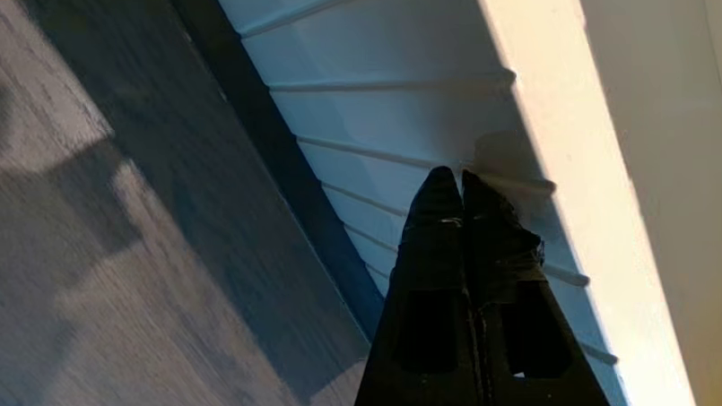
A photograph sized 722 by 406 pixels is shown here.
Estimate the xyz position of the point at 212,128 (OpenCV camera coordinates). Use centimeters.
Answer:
(-12.2, -6.1, 48.7)

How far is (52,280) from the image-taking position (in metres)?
0.45

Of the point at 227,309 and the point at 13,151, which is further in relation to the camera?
the point at 227,309

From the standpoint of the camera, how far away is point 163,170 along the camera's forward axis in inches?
18.77

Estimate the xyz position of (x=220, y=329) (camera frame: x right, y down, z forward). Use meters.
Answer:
(-0.123, 0.111, 0.512)

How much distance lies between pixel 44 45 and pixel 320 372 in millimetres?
357

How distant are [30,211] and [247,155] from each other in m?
0.17

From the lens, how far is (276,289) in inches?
20.80

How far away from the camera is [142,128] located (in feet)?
1.53

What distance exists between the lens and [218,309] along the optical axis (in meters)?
0.51

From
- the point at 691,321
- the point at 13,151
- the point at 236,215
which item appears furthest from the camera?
the point at 236,215

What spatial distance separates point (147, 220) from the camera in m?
0.48

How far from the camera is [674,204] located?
296mm

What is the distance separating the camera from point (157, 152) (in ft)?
1.55

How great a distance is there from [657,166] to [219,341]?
0.39m

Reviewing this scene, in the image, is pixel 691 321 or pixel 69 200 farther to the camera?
pixel 69 200

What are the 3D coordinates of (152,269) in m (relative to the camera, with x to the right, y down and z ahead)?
(-0.169, 0.055, 0.483)

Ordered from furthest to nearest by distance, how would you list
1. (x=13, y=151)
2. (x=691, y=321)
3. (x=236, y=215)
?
(x=236, y=215)
(x=13, y=151)
(x=691, y=321)

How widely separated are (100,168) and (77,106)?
0.05 meters

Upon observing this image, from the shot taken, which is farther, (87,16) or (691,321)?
(87,16)

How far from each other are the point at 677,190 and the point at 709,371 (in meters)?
0.13

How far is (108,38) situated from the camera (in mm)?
450

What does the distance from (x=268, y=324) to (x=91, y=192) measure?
185 millimetres
